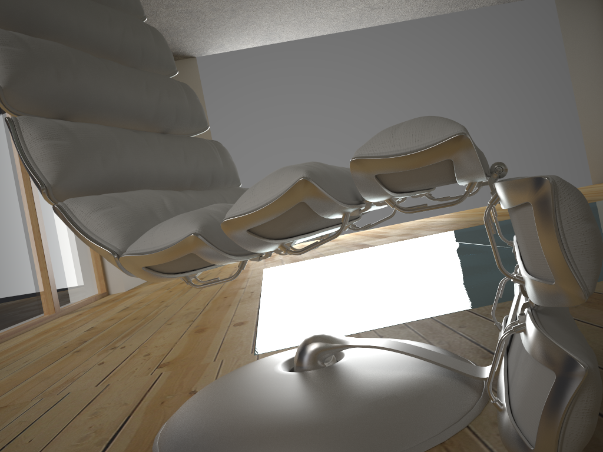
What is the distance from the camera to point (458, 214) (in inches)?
229

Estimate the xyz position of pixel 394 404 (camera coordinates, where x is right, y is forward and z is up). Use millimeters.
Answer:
(123, 691, -256)

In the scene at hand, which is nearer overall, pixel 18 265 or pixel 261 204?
pixel 261 204

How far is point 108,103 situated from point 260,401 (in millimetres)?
562

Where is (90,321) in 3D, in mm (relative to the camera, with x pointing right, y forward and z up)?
(-1050, 2596, -554)

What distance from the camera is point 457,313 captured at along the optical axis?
128 cm

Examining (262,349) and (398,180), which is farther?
(262,349)

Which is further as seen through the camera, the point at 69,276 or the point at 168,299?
the point at 69,276

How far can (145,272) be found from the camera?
26.4 inches

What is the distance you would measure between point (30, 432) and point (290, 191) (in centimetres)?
81

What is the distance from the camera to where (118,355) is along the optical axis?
5.21ft

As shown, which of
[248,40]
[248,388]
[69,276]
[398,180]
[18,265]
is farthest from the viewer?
[248,40]

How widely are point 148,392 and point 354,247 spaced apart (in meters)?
3.00

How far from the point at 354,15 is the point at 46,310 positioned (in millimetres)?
4552

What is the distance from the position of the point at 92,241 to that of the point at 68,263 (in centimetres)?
311

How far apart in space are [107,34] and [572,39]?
7.00 m

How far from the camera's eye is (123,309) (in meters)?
2.84

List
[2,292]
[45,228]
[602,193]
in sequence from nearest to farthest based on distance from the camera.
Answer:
1. [2,292]
2. [45,228]
3. [602,193]

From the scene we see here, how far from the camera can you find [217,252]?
636 millimetres

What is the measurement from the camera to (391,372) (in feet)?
2.53

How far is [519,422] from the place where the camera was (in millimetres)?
543

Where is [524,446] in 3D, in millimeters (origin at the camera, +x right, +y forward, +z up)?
(221, 518, -234)

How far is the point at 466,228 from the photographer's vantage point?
12.2 feet
